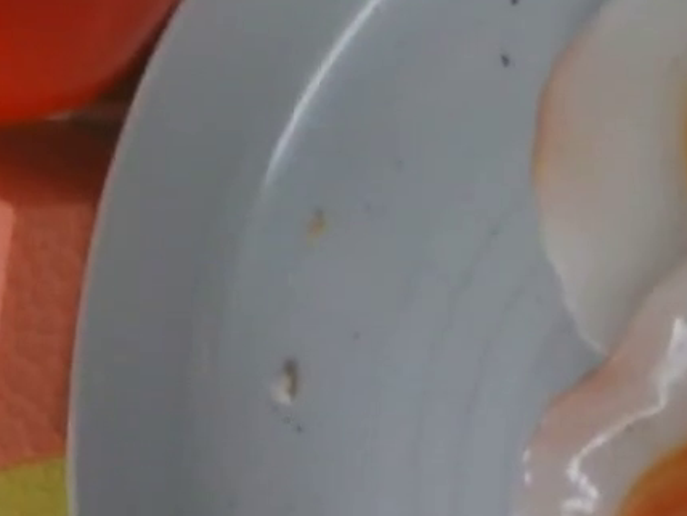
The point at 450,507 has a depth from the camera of 7.1 in.
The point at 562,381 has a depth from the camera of 6.5 in.
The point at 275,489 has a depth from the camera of 7.7 in.
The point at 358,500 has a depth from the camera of 7.5 in.
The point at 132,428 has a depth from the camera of 7.7 in.
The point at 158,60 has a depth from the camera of 7.1 in.
